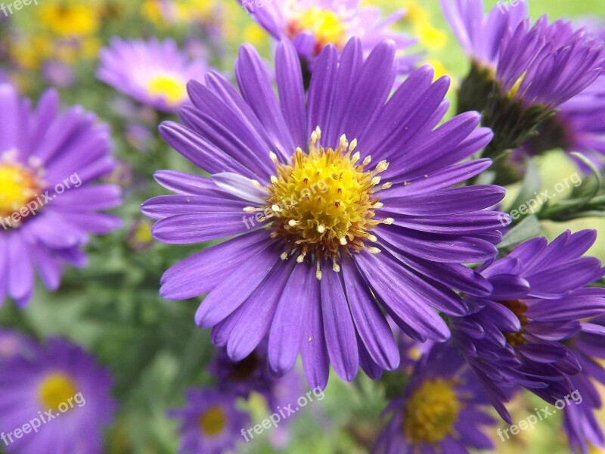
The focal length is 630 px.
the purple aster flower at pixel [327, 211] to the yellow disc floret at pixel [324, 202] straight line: 0.1 centimeters
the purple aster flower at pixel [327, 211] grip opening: 3.5 centimeters
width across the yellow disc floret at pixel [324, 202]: 1.3 centimeters
